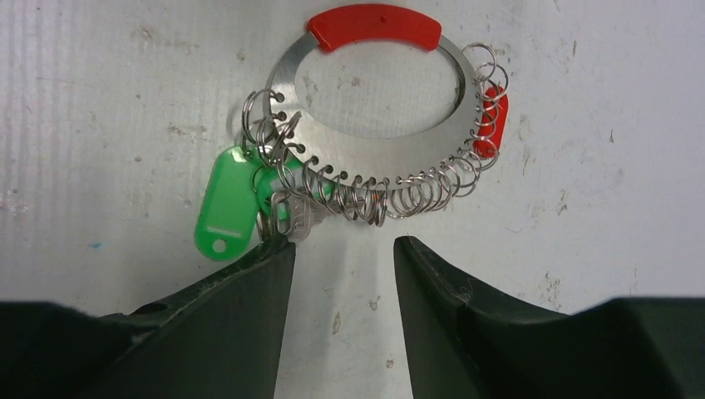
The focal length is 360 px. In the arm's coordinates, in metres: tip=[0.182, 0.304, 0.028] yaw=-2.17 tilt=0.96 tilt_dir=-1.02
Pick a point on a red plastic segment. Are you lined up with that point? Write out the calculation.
Red plastic segment: pixel (358, 22)
Going straight down, the gripper lands at: (314, 235)
Gap right in the picture ≈ 0.020 m
Gap up in the picture ≈ 0.103 m
Picture right, in the arm's axes = (cos(yaw), sin(yaw)) = (cos(-2.17), sin(-2.17)) = (-0.564, -0.826)
Picture up, in the arm's axes = (-sin(yaw), cos(yaw)) = (0.826, -0.564)
Move = gap right × picture right + gap up × picture up = 0.020 × (-0.564, -0.826) + 0.103 × (0.826, -0.564) = (0.074, -0.075) m
Target = tip + move = (0.182, 0.304) + (0.074, -0.075) = (0.256, 0.229) m
Distance to move = √(0.074² + (-0.075)²) = 0.105 m
Lined up (within 0.02 m)? 0.105 ≥ 0.02, so no
